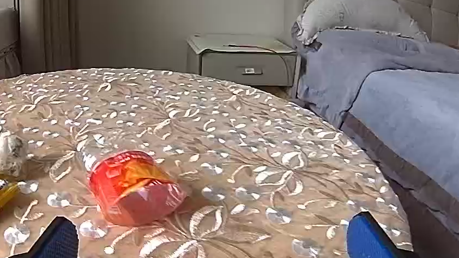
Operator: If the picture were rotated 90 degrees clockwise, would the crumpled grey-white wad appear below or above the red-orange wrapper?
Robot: above
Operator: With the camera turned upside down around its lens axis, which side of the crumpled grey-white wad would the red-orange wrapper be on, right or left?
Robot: left
